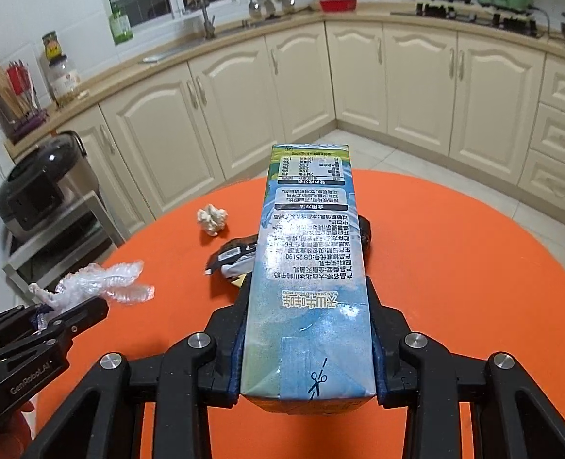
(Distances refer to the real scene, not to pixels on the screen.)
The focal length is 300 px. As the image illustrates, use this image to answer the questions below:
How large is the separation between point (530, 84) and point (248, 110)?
1352mm

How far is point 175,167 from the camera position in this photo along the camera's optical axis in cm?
134.0

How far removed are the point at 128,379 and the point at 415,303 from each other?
0.734ft

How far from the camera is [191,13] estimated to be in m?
1.393

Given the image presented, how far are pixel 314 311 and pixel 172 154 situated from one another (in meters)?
1.369

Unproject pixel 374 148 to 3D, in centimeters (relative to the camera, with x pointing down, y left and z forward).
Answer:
(-48.2, -55.1, 168.5)

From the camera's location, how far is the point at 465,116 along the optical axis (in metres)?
1.149

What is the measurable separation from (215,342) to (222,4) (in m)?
2.109

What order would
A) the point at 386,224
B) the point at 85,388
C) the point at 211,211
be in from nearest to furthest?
the point at 85,388, the point at 386,224, the point at 211,211

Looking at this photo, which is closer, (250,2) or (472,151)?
(472,151)

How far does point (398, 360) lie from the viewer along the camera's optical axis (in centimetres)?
7.4

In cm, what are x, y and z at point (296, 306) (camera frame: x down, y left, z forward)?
(2.4, -0.4, 9.0)

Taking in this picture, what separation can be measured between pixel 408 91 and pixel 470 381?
1580 millimetres

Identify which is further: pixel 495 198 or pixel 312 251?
pixel 495 198

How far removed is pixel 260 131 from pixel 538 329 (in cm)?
155.2

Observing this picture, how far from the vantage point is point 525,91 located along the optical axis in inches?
32.73

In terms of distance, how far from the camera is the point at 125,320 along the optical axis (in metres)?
0.274

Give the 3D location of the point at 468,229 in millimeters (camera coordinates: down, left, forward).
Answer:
(2, -193, 269)

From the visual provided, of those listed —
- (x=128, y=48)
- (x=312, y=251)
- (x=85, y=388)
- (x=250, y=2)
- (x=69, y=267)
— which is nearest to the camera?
(x=85, y=388)

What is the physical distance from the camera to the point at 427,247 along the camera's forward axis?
0.268 meters

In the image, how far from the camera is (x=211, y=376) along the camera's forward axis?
0.073 meters

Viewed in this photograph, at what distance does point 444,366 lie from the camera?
0.212ft

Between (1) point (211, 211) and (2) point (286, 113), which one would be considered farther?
(2) point (286, 113)
